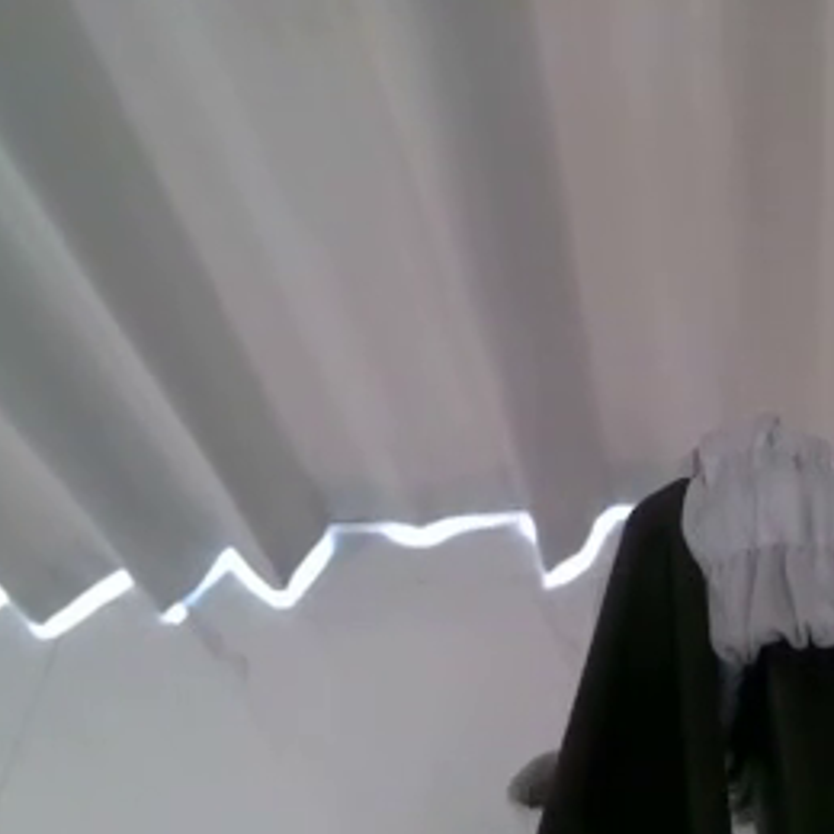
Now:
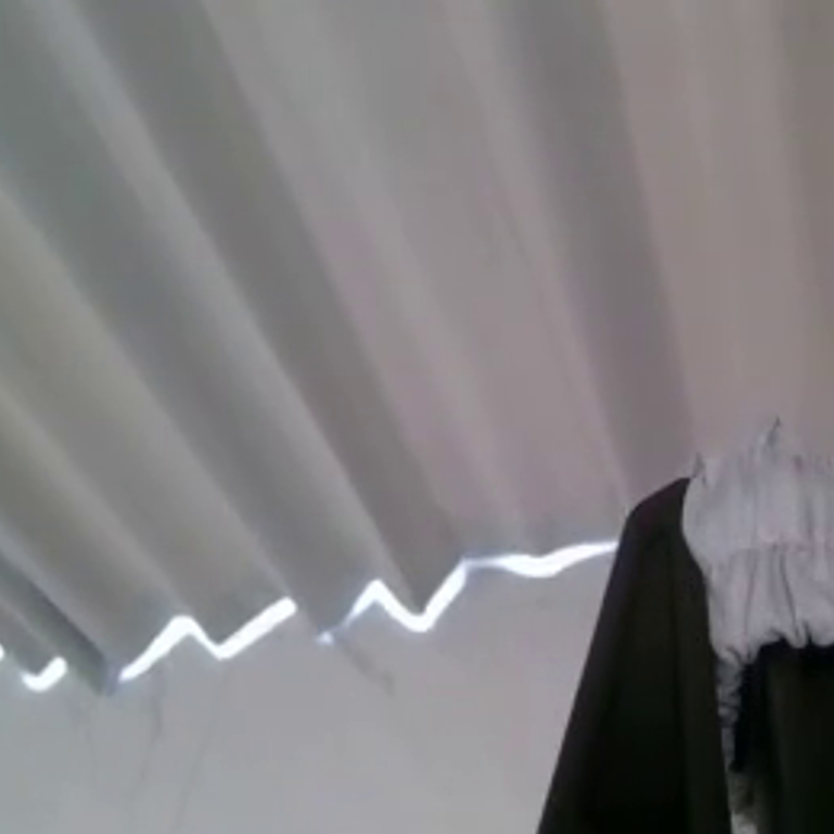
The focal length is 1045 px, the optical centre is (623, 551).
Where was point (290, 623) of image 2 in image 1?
[126, 599]
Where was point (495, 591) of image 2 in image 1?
[368, 561]
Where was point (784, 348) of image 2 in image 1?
[703, 321]
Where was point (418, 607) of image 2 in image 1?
[280, 581]
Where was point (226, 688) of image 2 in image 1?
[49, 668]
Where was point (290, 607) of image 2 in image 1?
[126, 582]
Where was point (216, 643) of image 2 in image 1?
[36, 620]
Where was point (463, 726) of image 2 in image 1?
[324, 725]
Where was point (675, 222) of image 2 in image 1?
[587, 172]
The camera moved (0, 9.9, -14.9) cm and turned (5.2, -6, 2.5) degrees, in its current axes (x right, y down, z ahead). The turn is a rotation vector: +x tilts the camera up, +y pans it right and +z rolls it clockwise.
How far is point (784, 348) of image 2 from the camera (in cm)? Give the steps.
Same point in image 1: (703, 321)
Lens distortion: small
Corrected for the turn = (703, 321) rotated by (-5.2, 6, -2.5) degrees = (804, 411)
Parallax in y = 411 − 348 = 63 px
Pixels from centre = 411 − 551 = -140 px
Depth = (focal length × move down − pixels from centre × move ahead) ÷ parallax = (1045 × 9.9 − (-140) × (-14.9)) ÷ 63 = (10345.5 − 2086) ÷ 63 = 8259.5 ÷ 63 = 131.1 cm
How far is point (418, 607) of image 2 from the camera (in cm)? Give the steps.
Same point in image 1: (280, 581)
Lens distortion: small
Corrected for the turn = (280, 581) rotated by (-5.2, 6, -2.5) degrees = (399, 687)
Parallax in y = 687 − 607 = 80 px
Pixels from centre = 687 − 551 = 136 px
Depth = (focal length × move down − pixels from centre × move ahead) ÷ parallax = (1045 × 9.9 − 136 × (-14.9)) ÷ 80 = (10345.5 − (-2026.4)) ÷ 80 = 12371.9 ÷ 80 = 154.6 cm
